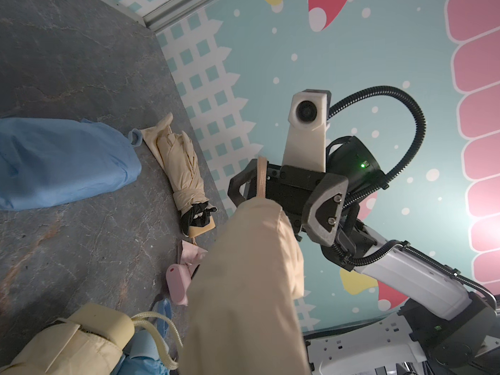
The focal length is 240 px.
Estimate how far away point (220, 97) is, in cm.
63.8
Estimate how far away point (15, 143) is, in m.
0.16
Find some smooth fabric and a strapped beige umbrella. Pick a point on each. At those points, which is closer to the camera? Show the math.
Smooth fabric: at (16, 163), depth ≈ 15.9 cm
Strapped beige umbrella: at (170, 146), depth ≈ 41.4 cm
Comparison: 15.9 < 41.4
Closer: smooth fabric
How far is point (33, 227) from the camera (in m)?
0.20
